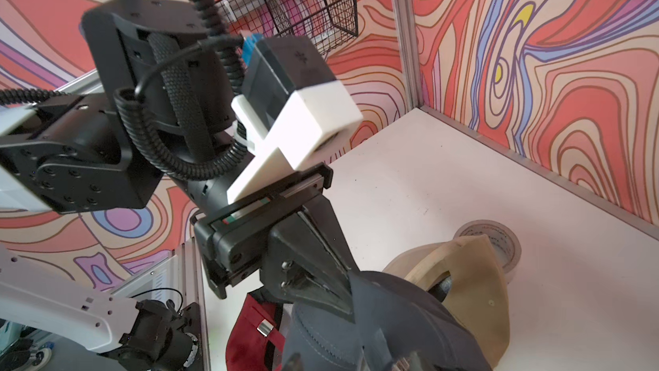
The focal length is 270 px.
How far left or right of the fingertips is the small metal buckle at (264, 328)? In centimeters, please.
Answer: 15.5 cm left
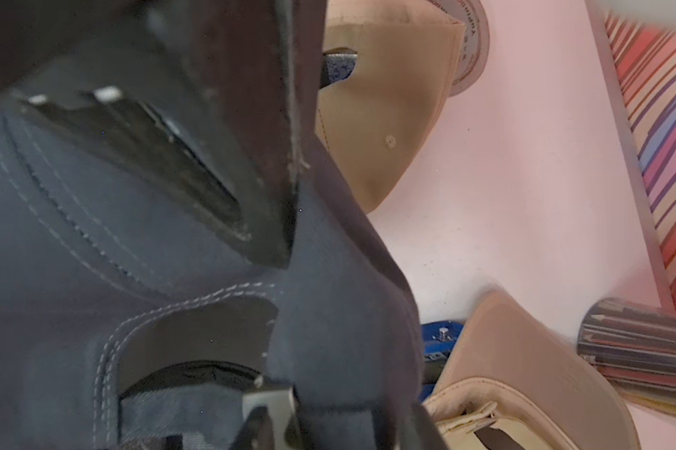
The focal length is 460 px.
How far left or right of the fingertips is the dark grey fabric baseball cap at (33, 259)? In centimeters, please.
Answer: 8.1 cm left
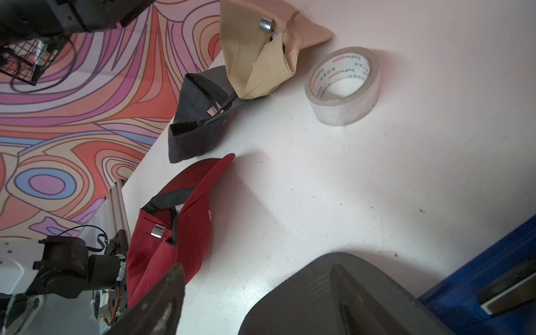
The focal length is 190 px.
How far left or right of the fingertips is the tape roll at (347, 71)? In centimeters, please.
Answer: 14.0 cm right
